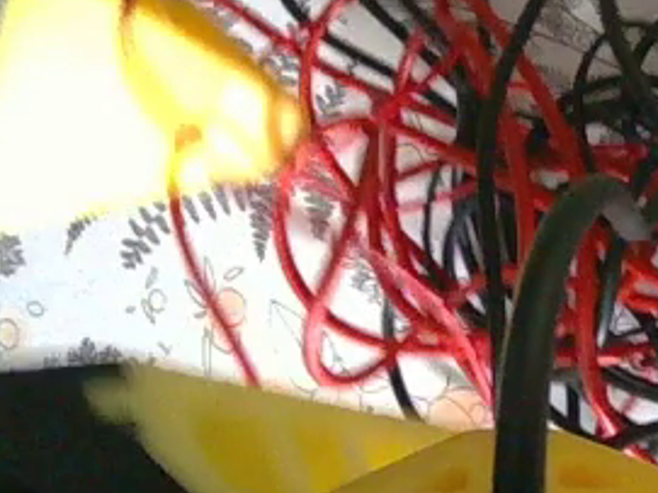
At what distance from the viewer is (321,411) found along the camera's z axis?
0.361 ft

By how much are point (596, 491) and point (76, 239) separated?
24.0cm

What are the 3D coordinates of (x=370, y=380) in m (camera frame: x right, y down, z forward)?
(0.011, 0.033, 0.249)

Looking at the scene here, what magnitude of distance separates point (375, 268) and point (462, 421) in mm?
43

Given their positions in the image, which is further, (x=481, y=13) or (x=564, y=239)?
(x=481, y=13)

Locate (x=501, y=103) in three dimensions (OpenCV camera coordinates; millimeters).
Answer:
(37, -31, 203)

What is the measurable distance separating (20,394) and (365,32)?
0.561 ft

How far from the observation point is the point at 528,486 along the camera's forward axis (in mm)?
65

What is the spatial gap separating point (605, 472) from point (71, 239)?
0.783 ft

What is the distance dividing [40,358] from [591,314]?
0.180m

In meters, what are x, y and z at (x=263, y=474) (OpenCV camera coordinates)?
(-0.006, 0.021, 0.095)

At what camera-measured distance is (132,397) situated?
0.301 ft

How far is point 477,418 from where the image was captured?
23.5 centimetres

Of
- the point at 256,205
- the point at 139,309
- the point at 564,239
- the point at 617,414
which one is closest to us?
the point at 564,239

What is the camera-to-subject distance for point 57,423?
0.087 m

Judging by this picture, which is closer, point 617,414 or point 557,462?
point 557,462

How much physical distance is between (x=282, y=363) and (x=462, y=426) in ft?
0.173

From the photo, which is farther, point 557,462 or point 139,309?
point 139,309

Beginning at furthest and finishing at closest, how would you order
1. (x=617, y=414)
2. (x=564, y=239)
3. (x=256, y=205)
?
(x=256, y=205), (x=617, y=414), (x=564, y=239)

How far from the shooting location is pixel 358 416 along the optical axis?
0.113 meters

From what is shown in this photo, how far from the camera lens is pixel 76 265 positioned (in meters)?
0.297

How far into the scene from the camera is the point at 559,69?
0.216 meters

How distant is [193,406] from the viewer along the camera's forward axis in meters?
0.096
